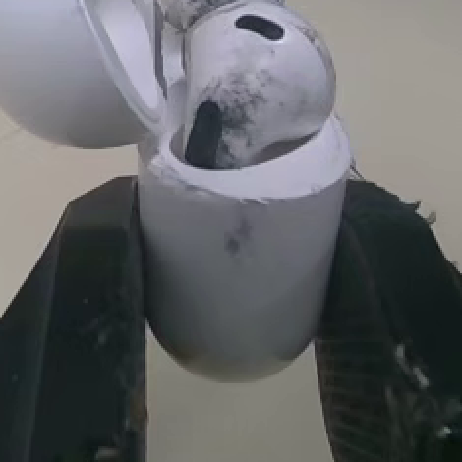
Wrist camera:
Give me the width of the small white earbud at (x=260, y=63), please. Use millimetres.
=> 14 millimetres
